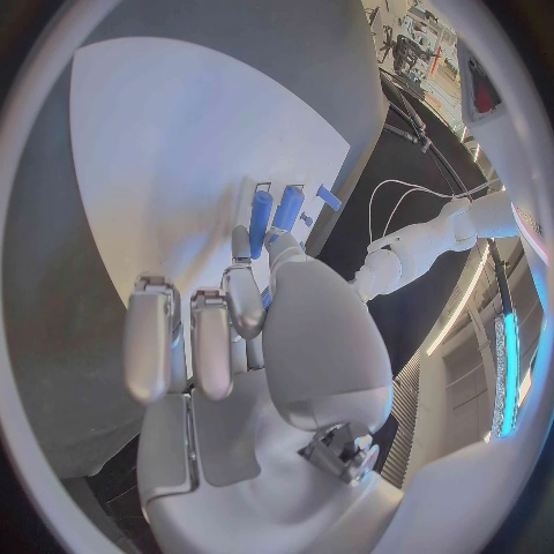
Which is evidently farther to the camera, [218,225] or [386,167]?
[386,167]

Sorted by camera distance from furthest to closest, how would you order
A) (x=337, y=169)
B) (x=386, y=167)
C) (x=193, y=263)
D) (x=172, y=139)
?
(x=386, y=167), (x=337, y=169), (x=193, y=263), (x=172, y=139)

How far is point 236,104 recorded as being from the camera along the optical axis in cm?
7.5

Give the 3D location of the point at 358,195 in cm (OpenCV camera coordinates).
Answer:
(43.6, -32.9, 67.7)

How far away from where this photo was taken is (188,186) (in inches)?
3.35

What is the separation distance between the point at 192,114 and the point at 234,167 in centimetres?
4.8

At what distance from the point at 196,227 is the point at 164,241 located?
26 mm

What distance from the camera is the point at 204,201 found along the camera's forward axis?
10.2 centimetres

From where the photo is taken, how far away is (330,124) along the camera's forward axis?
16.6 cm

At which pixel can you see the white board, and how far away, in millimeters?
[173, 151], 65 millimeters

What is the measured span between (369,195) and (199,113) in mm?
820

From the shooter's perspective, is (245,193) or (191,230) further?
(245,193)

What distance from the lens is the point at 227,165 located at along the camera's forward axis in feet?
0.326

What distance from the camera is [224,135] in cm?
8.3

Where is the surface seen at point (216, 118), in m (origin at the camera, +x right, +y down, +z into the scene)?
(-0.033, -0.076, 0.072)

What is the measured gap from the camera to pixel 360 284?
0.329 m

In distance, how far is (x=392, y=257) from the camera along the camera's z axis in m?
0.304
